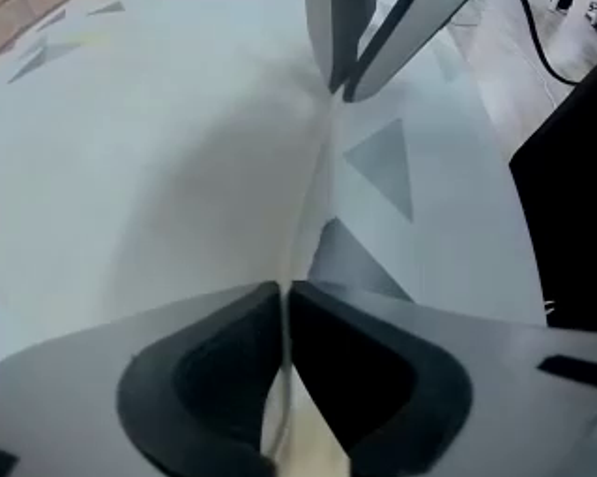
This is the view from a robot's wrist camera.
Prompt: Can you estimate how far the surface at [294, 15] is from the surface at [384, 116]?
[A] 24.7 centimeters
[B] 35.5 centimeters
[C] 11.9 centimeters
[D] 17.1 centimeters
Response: D

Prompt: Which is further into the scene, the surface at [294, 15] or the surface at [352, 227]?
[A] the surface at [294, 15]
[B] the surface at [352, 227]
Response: A

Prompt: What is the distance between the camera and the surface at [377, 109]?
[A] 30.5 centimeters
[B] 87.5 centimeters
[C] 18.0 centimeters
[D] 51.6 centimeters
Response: C

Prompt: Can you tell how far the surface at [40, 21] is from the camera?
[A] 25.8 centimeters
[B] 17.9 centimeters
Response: A

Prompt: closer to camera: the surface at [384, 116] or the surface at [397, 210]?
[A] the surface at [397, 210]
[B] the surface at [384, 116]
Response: A

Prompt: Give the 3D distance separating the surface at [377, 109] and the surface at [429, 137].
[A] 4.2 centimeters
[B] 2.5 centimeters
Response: A

